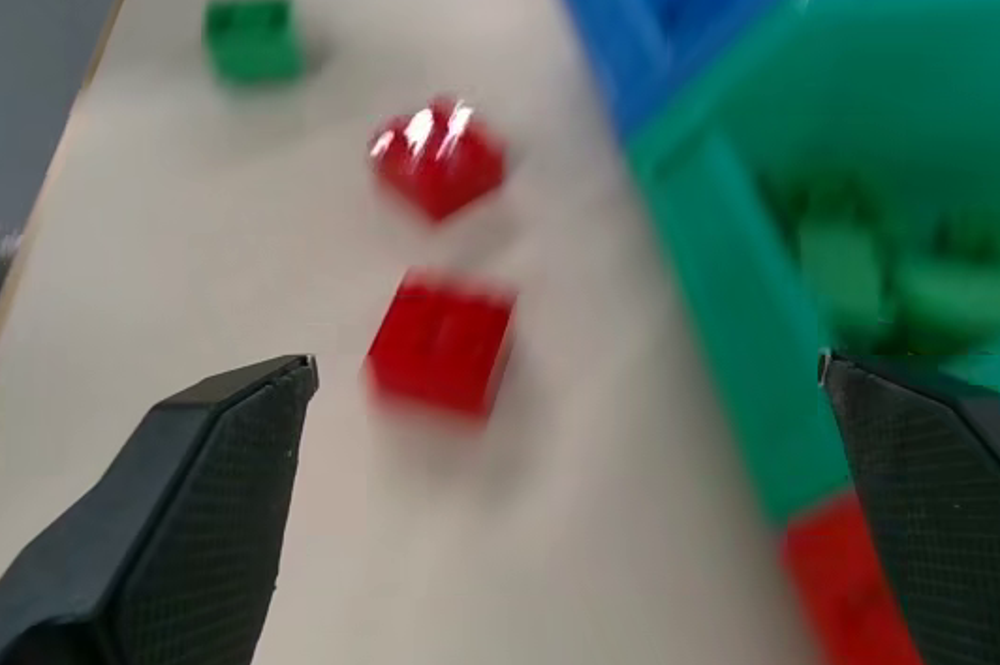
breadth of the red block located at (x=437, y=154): 3.6 cm
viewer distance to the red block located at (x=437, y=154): 23.7 cm
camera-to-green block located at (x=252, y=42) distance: 26.9 cm
